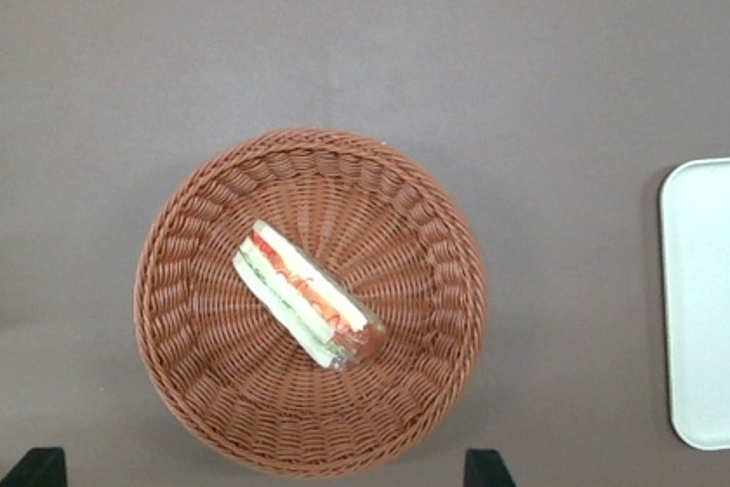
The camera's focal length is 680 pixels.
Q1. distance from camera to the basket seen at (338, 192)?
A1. ~23.5 in.

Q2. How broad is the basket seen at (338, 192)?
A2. ~11.5 in.

